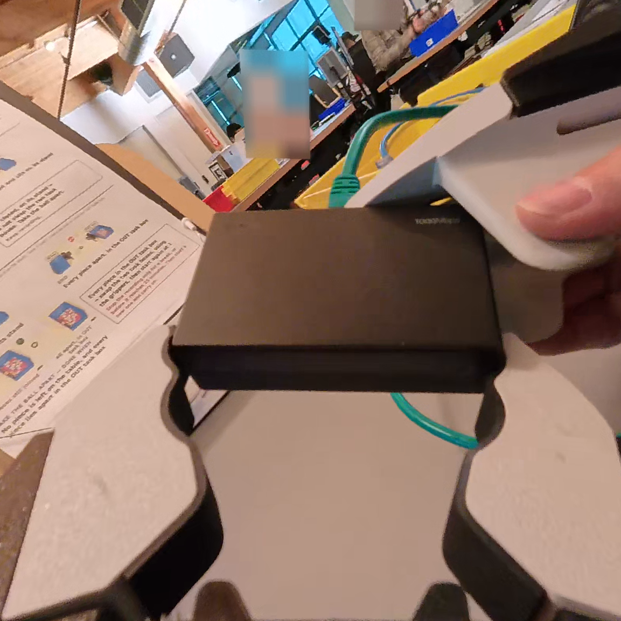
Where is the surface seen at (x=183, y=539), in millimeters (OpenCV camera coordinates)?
(-20, 36, 65)

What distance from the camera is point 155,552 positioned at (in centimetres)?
6.1

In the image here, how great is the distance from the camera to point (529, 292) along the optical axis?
5.69 inches

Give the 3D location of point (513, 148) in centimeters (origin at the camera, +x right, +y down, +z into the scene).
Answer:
(5.7, -4.4, 12.5)

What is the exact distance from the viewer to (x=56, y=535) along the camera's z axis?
6.5 cm

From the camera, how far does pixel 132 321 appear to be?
44.2 cm

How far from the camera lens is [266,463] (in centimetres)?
33.2

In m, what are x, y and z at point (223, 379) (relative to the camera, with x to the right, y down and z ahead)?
(-0.024, 0.020, 0.121)

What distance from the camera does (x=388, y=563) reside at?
19.2cm

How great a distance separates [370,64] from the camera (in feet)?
12.071

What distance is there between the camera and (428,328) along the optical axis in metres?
0.105

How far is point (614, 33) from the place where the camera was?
11.5 centimetres
